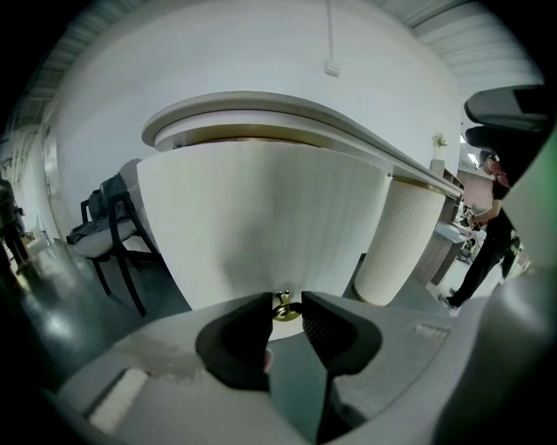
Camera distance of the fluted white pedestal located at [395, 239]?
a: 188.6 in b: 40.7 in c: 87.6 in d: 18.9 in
d
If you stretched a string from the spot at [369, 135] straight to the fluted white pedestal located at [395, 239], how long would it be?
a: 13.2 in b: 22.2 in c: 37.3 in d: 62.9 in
b
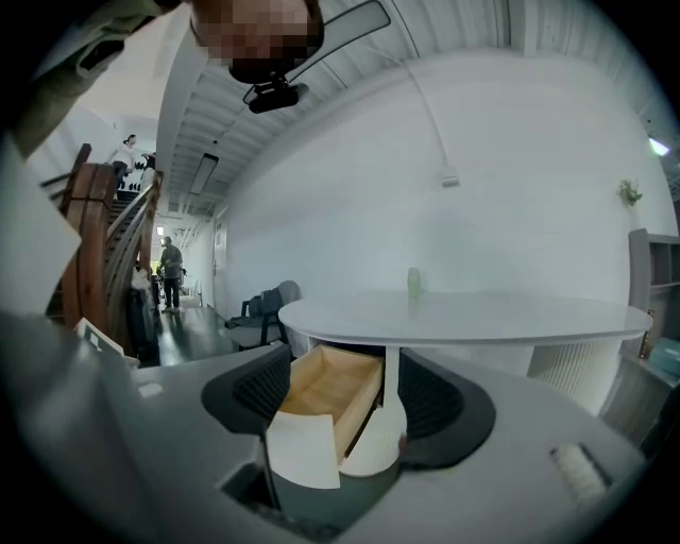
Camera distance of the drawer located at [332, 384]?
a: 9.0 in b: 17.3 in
b
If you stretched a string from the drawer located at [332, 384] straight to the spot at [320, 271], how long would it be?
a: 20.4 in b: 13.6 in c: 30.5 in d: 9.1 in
c
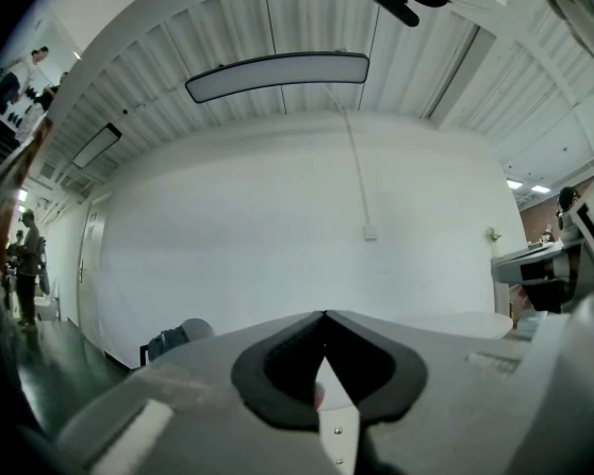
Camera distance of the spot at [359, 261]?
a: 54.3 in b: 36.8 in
b
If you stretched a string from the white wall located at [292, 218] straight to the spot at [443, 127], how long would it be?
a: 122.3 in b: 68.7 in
b
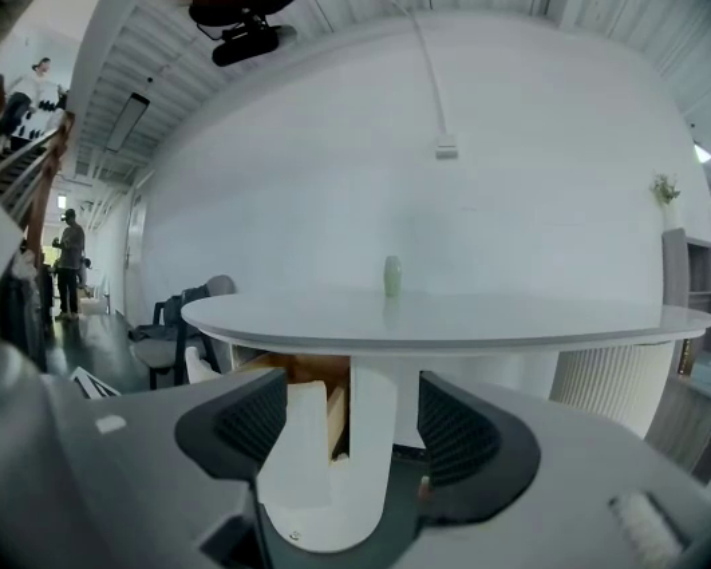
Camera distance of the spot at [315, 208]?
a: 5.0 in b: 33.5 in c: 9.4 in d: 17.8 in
b
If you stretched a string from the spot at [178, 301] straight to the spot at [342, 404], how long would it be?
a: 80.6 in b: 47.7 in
b
